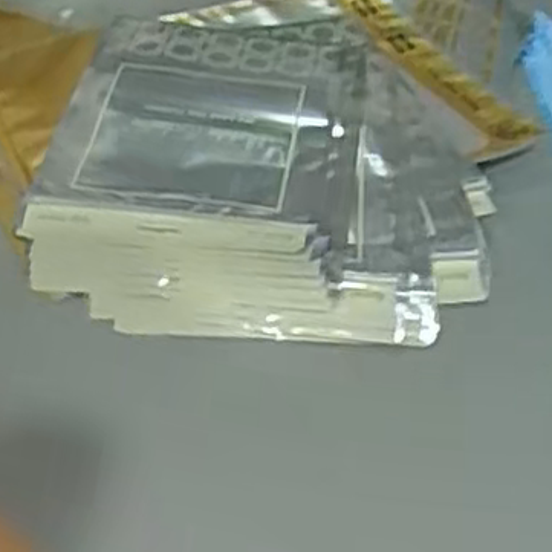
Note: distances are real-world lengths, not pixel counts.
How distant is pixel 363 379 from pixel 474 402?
0.060m

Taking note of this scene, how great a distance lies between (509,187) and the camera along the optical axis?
27.05 inches

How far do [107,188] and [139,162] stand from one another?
3.3cm

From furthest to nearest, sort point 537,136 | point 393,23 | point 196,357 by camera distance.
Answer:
1. point 393,23
2. point 537,136
3. point 196,357

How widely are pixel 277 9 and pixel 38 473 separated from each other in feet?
1.400

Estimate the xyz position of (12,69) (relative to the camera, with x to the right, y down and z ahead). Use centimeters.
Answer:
(-18.6, -14.6, 70.2)

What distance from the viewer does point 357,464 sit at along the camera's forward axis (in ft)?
1.793

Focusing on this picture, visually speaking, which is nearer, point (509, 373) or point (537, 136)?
point (509, 373)

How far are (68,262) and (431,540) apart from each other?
24.9 cm

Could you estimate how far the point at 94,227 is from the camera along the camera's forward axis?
582mm

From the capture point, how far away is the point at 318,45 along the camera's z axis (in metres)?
0.757

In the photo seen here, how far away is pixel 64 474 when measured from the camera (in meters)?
0.523

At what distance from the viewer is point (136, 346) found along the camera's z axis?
0.544m

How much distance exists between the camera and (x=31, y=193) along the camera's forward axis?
60.8cm

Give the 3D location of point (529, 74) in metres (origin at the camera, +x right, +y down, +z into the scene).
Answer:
(0.209, -0.167, 0.846)

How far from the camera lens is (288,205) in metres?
0.612

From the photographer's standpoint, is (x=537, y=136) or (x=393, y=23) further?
(x=393, y=23)

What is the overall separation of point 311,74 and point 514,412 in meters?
0.295

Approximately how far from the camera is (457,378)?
565 millimetres

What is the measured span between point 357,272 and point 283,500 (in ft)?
0.425

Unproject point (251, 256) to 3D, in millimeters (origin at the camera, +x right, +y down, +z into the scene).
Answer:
(-14, -11, 569)

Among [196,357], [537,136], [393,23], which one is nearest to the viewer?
[196,357]

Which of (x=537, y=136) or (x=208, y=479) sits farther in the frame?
(x=537, y=136)
